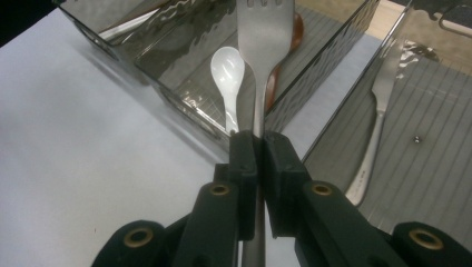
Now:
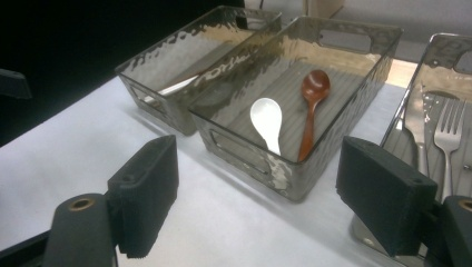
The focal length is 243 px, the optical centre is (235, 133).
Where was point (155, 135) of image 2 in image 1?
[111, 81]
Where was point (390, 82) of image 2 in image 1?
[370, 32]
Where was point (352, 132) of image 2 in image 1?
[315, 93]
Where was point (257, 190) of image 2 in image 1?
[211, 151]
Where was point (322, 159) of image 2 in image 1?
[274, 127]
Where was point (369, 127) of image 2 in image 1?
[334, 87]
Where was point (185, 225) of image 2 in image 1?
[139, 182]
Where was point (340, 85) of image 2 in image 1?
[315, 32]
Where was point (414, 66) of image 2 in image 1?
[403, 12]
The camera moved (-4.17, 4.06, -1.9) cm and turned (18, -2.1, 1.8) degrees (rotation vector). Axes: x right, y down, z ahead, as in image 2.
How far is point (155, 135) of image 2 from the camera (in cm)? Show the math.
In image 1: (111, 81)
Lens distortion: small
Without the rotation = (111, 81) rotated by (-18, 2.1, -1.8) degrees = (123, 162)
Disparity in x = 123 - 155 = -32 px
Pixels from centre = 123 - 235 = -112 px
Depth = (focal length * move right - pixels from centre * move ahead) / disparity = (243 * (-4.17) - (-112) * (-1.9)) / (-32) = (-1013.31 - 212.8) / (-32) = -1226.11 / (-32) = 38.3 cm
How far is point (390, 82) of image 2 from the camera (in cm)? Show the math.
In image 1: (370, 32)
Lens distortion: small
Without the rotation = (370, 32) rotated by (-18, 2.1, -1.8) degrees = (369, 108)
Disparity in y = 108 - 82 = 26 px
Pixels from centre = 108 - 133 = -25 px
Depth = (focal length * move down - pixels from centre * move ahead) / disparity = (243 * 4.06 - (-25) * (-1.9)) / 26 = (986.58 - 47.5) / 26 = 939.08 / 26 = 36.1 cm
